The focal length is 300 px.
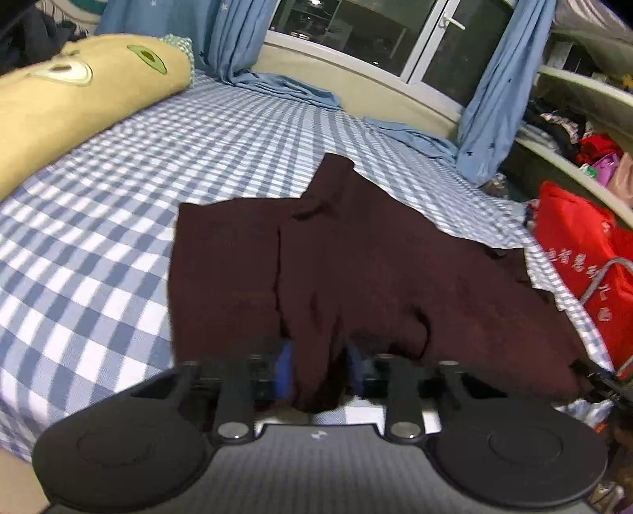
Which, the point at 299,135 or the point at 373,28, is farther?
the point at 373,28

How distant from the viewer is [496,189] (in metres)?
1.21

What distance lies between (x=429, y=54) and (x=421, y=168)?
2.987 feet

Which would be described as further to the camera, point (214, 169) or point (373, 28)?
point (373, 28)

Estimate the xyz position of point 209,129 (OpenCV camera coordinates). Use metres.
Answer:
(-0.234, -0.303, 0.524)

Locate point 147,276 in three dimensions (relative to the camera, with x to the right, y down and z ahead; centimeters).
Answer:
(-14.2, 0.1, 20.8)

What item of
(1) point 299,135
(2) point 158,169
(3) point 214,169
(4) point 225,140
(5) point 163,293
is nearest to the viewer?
(5) point 163,293

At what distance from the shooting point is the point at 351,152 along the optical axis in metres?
0.74

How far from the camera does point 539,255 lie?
746mm

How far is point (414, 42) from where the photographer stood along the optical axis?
1182 mm

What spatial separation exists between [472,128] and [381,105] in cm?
49.2

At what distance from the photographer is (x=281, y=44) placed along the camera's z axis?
109.7 centimetres

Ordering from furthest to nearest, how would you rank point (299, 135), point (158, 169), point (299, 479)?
1. point (299, 135)
2. point (158, 169)
3. point (299, 479)

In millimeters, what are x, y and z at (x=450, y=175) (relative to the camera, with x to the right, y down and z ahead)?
(547, -422, 1113)

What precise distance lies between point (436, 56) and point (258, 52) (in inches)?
38.26

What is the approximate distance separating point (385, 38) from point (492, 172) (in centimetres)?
92.1

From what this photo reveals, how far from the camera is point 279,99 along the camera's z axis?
3.517 ft

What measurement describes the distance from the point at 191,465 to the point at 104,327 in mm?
170

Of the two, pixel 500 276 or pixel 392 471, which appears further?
pixel 500 276

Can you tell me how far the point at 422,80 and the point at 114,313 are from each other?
1.75 meters

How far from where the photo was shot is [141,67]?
1.416ft

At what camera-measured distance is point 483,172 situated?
1.22 metres

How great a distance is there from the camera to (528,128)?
1110 mm
